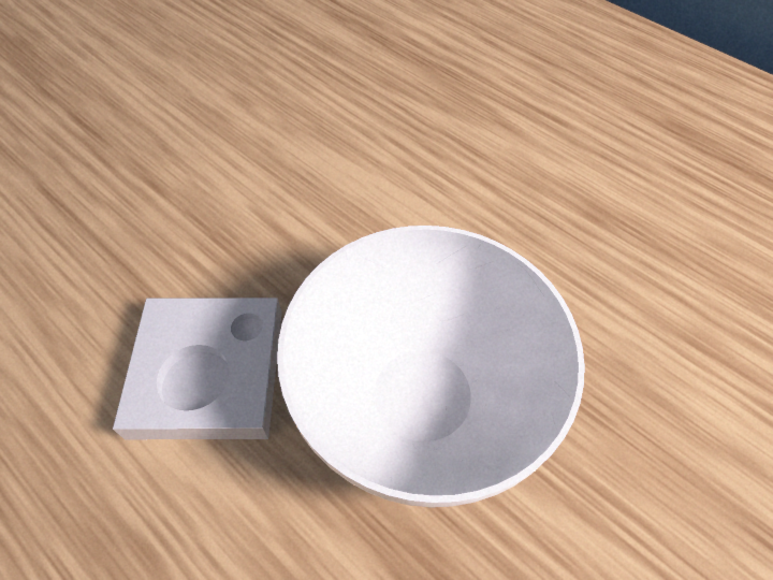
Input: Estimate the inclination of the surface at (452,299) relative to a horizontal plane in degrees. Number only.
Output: 48
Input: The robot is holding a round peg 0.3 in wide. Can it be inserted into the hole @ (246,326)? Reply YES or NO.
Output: YES.
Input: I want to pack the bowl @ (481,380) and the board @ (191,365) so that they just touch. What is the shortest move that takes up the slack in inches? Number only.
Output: 1.0
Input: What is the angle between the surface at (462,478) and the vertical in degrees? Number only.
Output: 42
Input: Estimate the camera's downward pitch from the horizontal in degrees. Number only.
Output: 57
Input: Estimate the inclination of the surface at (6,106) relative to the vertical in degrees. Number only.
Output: 90
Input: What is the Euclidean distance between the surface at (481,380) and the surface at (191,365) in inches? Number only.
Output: 6.3
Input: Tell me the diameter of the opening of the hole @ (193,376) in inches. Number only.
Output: 1.5
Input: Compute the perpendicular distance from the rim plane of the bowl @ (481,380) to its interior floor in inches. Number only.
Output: 2.3
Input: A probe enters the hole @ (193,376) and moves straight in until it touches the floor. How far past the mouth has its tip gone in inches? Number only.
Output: 0.4
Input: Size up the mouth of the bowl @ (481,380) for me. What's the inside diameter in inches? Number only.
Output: 5.4
